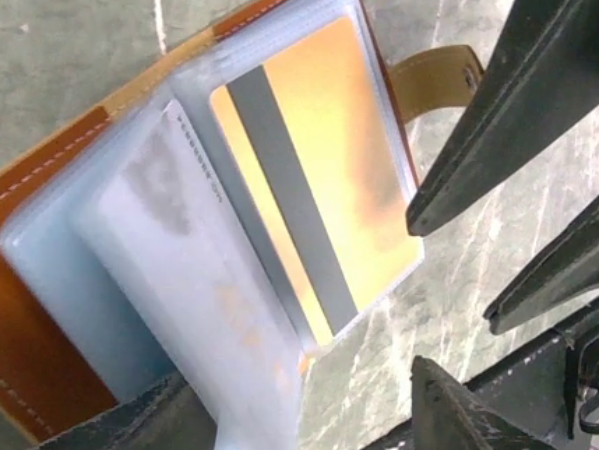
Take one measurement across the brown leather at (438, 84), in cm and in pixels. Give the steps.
Real span ~ 1.9 cm
Edge pixels: (429, 51), (444, 106)
Span in the image = sqrt((444 - 429)**2 + (106 - 51)**2) = 57 px
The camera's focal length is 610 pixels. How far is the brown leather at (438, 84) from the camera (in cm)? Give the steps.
Depth = focal length * real span / span in the image = 610 * 1.9 / 57 = 20.3 cm
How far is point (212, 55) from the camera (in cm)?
15.1
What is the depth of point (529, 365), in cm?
35.0
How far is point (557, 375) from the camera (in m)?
0.386
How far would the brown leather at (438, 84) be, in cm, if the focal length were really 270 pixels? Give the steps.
Depth = focal length * real span / span in the image = 270 * 1.9 / 57 = 9.0 cm
